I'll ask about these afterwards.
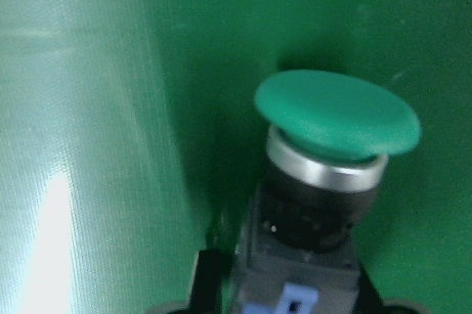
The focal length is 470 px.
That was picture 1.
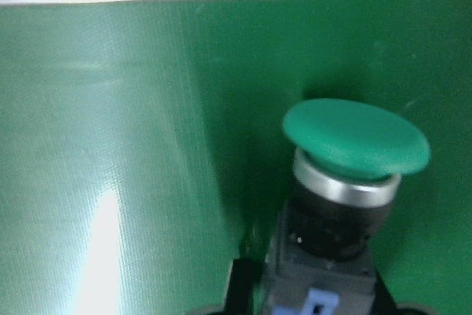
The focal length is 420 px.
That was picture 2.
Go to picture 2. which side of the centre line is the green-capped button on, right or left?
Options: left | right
right
